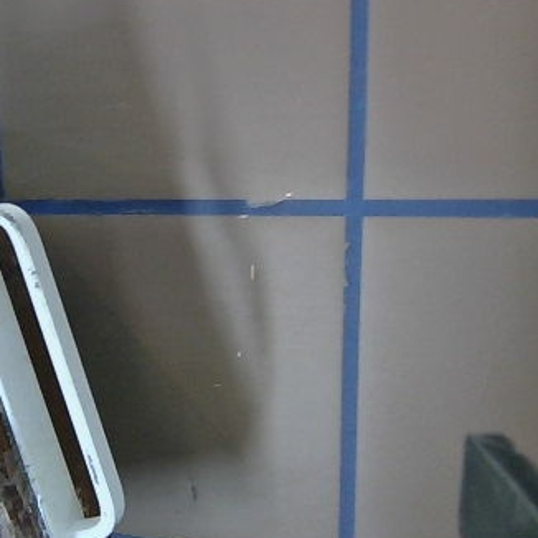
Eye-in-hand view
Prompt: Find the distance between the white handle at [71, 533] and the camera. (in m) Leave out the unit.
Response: 0.362

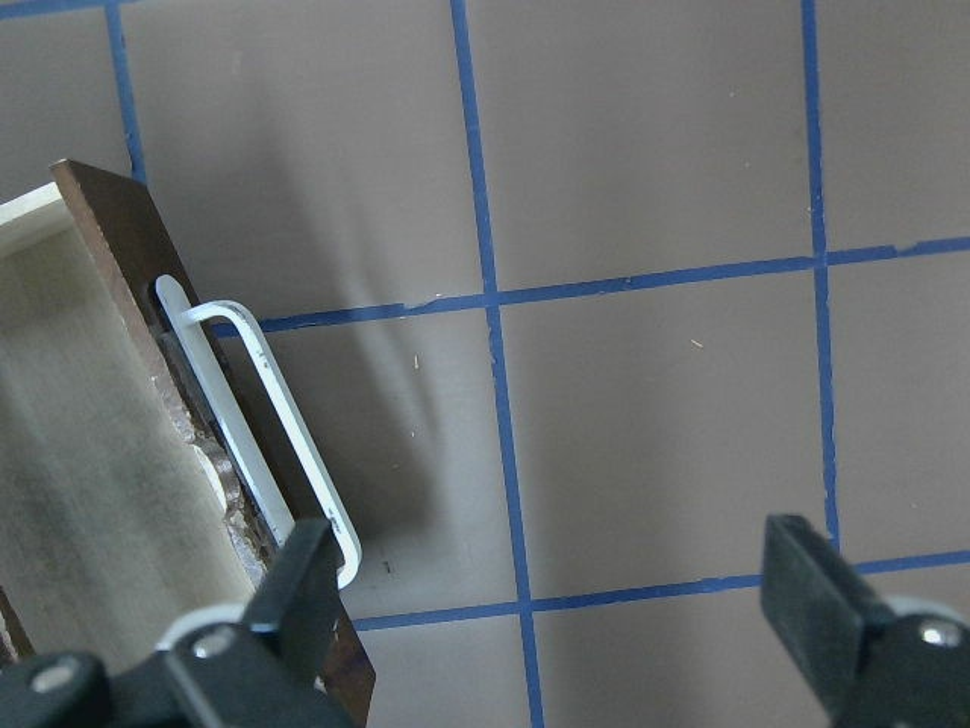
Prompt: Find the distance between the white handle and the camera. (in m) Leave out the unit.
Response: 0.353

